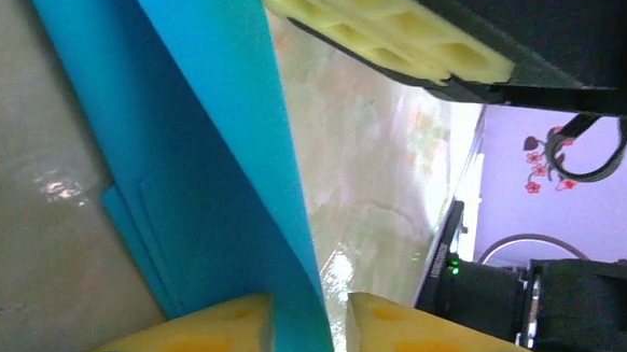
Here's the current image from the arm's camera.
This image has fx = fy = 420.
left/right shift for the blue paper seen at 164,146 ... 25 millimetres to the left
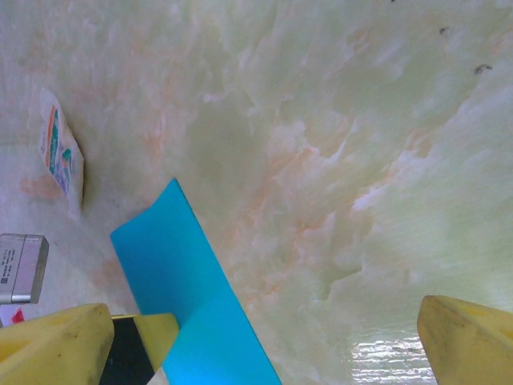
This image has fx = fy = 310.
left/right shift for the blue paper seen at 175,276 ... 66 millimetres to the left
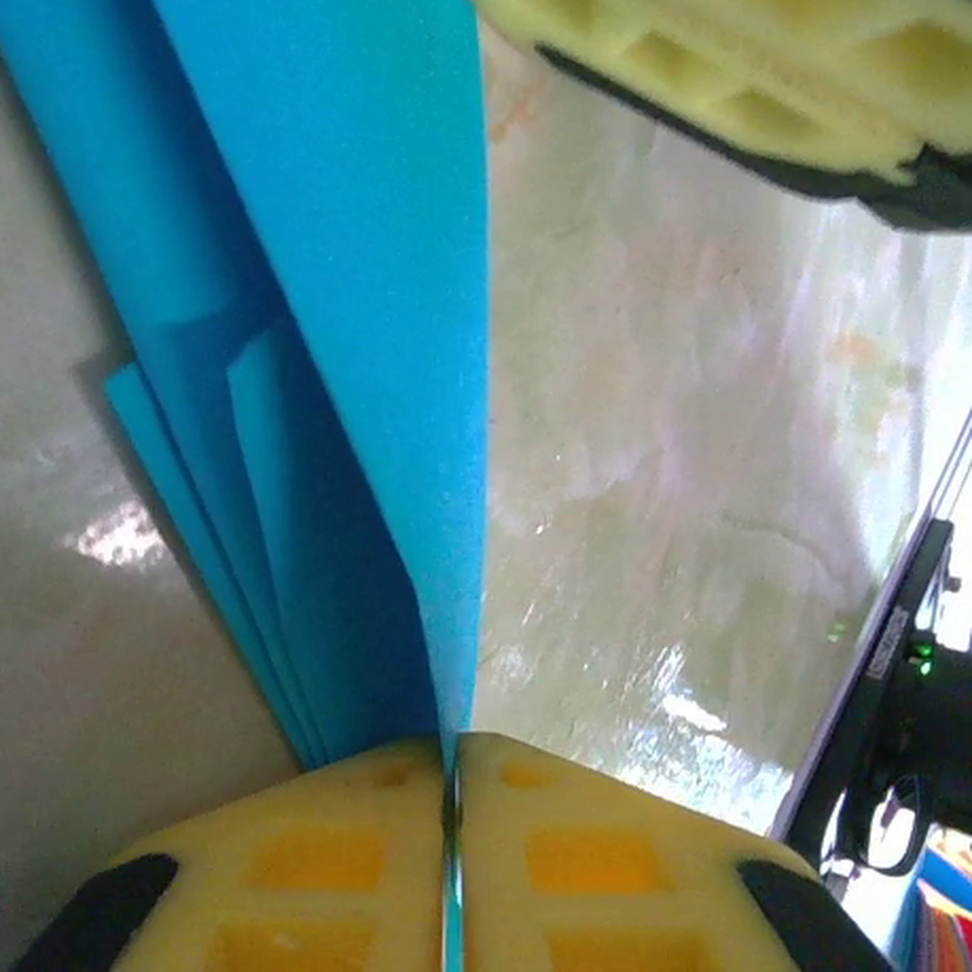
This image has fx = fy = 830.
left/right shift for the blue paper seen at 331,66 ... 10 millimetres to the left
